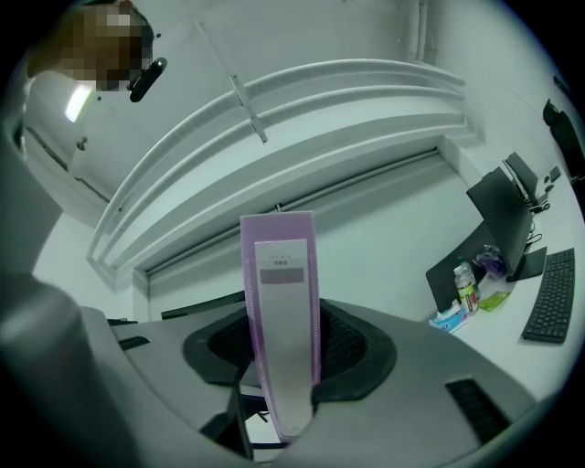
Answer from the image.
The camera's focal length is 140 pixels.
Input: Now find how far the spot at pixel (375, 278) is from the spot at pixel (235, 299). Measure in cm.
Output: 74.3 centimetres
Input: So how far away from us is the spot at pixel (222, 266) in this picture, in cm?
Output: 98.1 centimetres
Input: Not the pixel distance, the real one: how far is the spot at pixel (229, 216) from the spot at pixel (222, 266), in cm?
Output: 39.1 centimetres
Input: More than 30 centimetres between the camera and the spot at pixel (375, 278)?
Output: Yes
